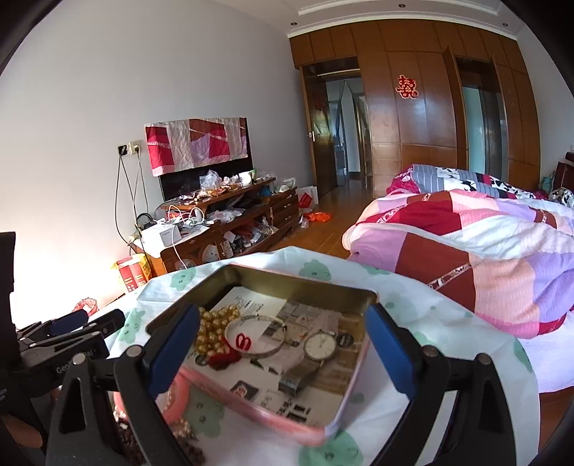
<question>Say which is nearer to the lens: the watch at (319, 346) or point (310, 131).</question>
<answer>watch at (319, 346)</answer>
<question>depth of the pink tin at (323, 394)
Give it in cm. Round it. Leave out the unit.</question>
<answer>15</answer>
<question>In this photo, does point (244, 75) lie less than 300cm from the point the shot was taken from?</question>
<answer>Yes.</answer>
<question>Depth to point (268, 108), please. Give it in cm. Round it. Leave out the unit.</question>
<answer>214</answer>
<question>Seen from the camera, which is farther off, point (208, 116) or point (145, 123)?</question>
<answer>point (208, 116)</answer>
